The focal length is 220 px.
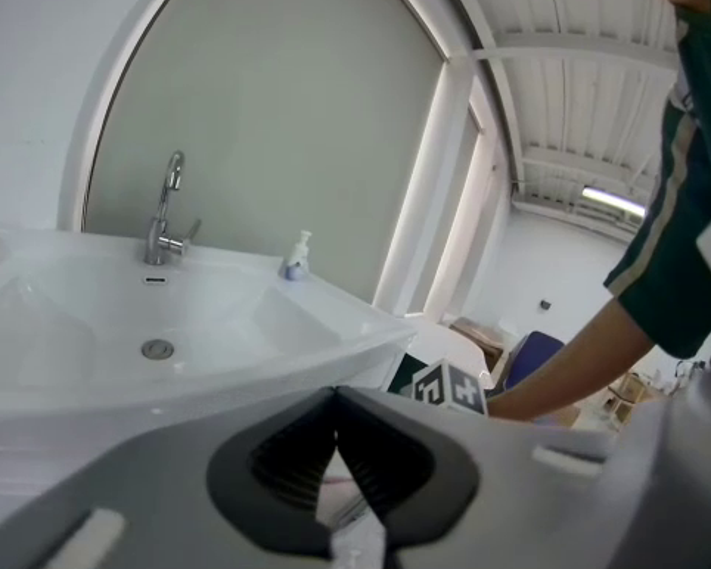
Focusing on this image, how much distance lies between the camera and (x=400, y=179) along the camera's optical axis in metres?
1.286

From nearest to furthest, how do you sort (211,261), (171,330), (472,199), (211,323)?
(171,330) → (211,323) → (211,261) → (472,199)

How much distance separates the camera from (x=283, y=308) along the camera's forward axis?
0.531 m

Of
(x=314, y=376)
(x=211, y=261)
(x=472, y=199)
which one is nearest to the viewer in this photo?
(x=314, y=376)

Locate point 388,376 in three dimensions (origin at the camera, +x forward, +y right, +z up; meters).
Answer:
(0.513, 0.083, -0.220)

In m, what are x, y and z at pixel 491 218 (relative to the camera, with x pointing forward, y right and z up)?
(2.614, 1.753, 0.825)

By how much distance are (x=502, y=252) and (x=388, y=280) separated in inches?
121.66

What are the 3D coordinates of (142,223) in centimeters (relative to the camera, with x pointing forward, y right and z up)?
(46.0, -61.0, 18.2)

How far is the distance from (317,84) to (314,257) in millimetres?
738

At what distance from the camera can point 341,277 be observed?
121.0cm

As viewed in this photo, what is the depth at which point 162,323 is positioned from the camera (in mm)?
380

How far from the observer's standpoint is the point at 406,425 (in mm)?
68

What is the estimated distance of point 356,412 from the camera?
8.4 cm

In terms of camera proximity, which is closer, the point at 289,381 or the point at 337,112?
the point at 289,381

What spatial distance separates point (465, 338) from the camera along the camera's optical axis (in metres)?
1.567

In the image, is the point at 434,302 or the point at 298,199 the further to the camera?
the point at 434,302

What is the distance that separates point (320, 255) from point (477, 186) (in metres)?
1.957

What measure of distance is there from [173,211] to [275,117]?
0.475 m

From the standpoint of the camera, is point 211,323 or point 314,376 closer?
point 314,376

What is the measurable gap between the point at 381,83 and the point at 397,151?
381 millimetres

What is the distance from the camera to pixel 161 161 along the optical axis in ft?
1.453

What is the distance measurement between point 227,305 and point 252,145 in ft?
1.785

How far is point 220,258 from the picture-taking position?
0.550 metres
